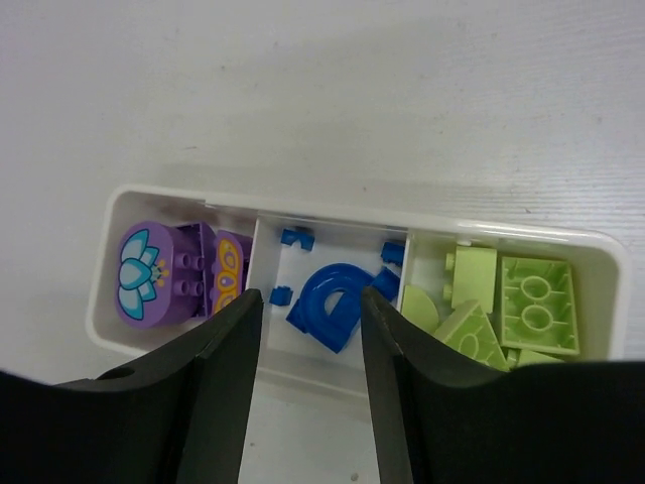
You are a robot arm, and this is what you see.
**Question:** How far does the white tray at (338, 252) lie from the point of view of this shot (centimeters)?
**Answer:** Roughly 25 centimeters.

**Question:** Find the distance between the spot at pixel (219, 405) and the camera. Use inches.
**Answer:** Roughly 4 inches.

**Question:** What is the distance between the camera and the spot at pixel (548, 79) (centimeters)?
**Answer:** Roughly 23 centimeters.

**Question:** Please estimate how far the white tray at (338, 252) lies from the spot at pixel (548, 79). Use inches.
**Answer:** Roughly 6 inches.

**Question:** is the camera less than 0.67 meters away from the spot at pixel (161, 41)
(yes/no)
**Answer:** Yes.

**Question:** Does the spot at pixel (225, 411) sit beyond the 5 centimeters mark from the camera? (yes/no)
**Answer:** Yes.

